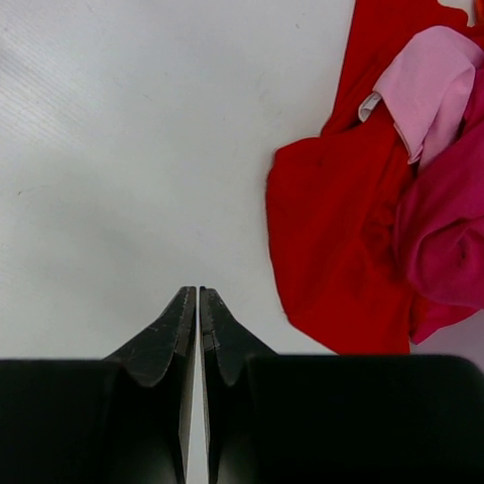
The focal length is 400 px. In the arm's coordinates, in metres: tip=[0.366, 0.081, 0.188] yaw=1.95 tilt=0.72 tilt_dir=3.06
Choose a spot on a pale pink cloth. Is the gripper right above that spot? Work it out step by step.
Pale pink cloth: at (425, 88)
Going straight down, the gripper lands at: (115, 218)
Gap right in the picture ≈ 0.228 m
Gap up in the picture ≈ 0.099 m
Picture right, in the arm's axes = (cos(yaw), sin(yaw)) = (cos(1.95), sin(1.95)) = (-0.370, 0.929)
Picture up, in the arm's axes = (-sin(yaw), cos(yaw)) = (-0.929, -0.370)
Move = gap right × picture right + gap up × picture up = 0.228 × (-0.370, 0.929) + 0.099 × (-0.929, -0.370) = (-0.176, 0.175) m
Target = tip + move = (0.366, 0.081) + (-0.176, 0.175) = (0.190, 0.256) m
Distance to move = √((-0.176)² + 0.175²) = 0.248 m
Lined up (within 0.02 m)? 0.248 ≥ 0.02, so no
